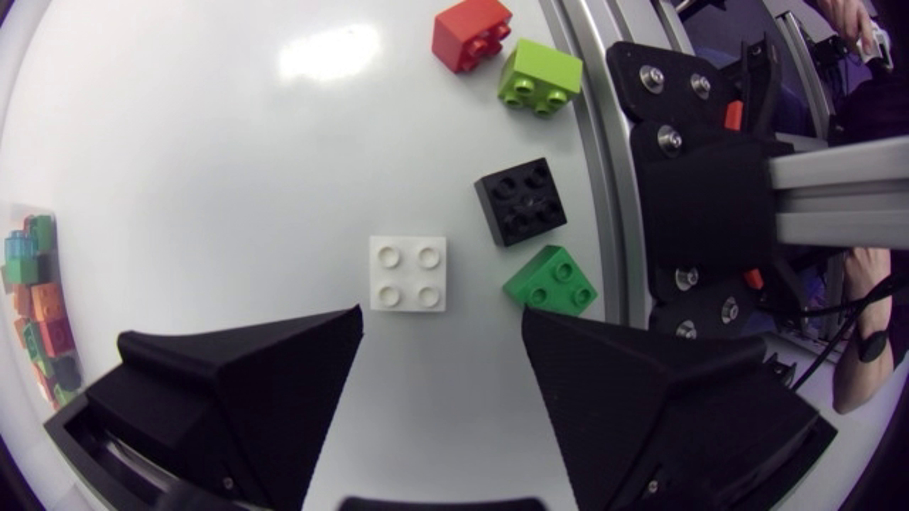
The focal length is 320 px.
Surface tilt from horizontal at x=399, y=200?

0°.

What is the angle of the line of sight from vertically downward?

9°.

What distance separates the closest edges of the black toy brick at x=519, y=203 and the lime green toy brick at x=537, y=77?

24 mm.

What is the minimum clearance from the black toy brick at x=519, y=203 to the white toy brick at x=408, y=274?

20 mm.

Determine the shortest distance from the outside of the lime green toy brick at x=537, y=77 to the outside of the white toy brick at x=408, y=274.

70 mm.

